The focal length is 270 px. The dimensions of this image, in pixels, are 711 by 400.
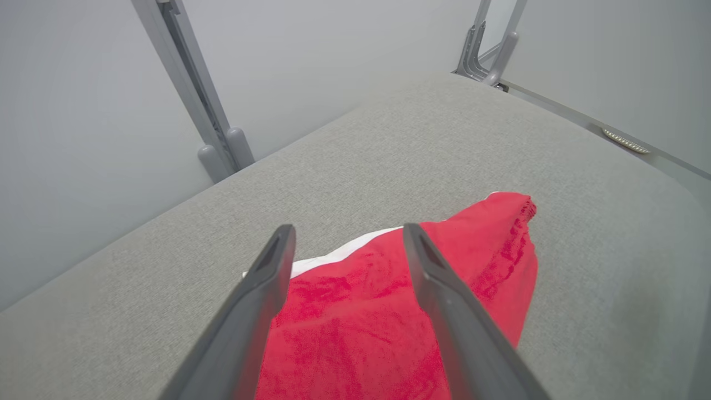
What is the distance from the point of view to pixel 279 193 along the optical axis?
0.327 metres

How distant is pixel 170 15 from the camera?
0.408 m

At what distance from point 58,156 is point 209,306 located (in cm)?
39.4

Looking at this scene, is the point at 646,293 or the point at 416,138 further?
the point at 416,138

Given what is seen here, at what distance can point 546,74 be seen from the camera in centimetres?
91.1

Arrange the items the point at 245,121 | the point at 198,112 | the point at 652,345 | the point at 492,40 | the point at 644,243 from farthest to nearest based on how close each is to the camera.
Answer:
the point at 492,40 > the point at 245,121 > the point at 198,112 > the point at 644,243 > the point at 652,345

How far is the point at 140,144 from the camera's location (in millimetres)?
475

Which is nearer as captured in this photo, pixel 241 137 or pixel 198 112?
pixel 198 112

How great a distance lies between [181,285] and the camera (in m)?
0.251

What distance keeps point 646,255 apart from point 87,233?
0.829 m

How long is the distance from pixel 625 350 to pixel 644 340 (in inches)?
1.01

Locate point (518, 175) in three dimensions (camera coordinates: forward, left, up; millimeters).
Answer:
(339, -206, 25)

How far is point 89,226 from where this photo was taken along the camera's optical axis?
1.596 feet

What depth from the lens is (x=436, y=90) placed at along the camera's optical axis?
1.621 feet

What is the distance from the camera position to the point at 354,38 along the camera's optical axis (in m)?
0.681

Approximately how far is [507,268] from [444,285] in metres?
0.179

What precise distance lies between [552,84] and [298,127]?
870 millimetres

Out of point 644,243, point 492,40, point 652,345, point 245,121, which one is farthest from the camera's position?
point 492,40

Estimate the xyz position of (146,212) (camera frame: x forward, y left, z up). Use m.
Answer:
(0.554, 0.421, -0.034)

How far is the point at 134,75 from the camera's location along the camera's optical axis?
41.2 cm

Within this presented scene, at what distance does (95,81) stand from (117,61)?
43 mm

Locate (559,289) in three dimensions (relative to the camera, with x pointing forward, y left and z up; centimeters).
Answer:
(25.0, -19.2, -8.7)

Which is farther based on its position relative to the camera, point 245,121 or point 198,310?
point 245,121
